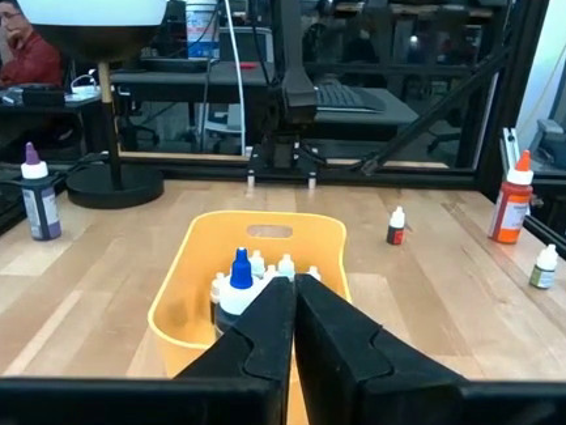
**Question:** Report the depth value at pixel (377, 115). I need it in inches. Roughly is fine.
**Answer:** 44in

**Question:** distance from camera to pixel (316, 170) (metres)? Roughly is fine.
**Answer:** 0.77m

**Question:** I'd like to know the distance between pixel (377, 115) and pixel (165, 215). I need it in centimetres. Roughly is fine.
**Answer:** 71cm

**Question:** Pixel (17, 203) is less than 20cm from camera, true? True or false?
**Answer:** False

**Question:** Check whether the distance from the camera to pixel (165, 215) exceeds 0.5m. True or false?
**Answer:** True

